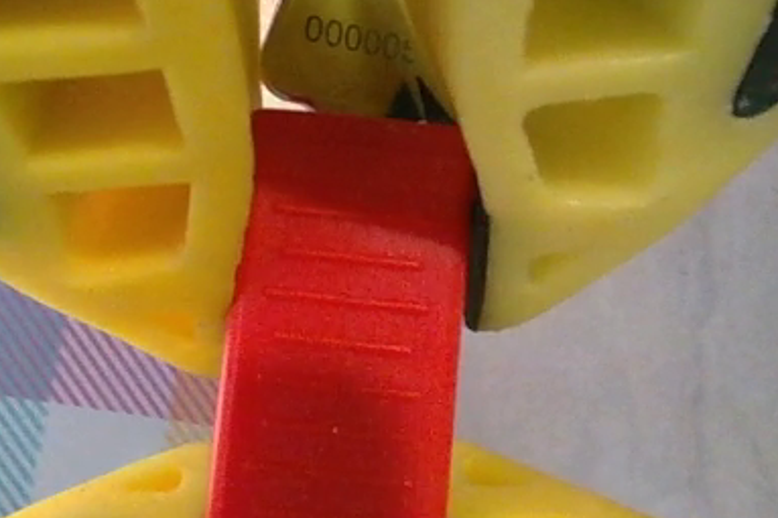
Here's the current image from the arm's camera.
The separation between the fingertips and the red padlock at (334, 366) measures 1.3 inches.
